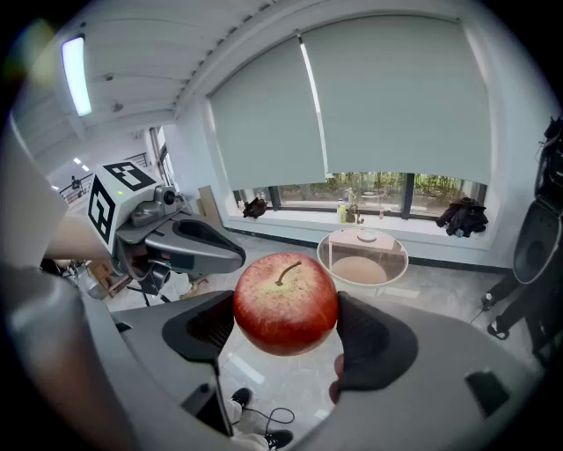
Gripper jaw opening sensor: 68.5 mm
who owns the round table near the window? Can't tell from the photo
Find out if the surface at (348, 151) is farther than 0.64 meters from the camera yes
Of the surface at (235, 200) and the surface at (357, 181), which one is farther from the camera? That would be the surface at (235, 200).
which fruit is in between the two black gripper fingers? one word Apple
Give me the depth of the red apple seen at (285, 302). Around 0.07 meters.
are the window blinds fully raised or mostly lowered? Mostly lowered
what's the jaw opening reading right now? The jaw opening reads 68.5 mm.
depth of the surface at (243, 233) It's about 2.53 meters away.
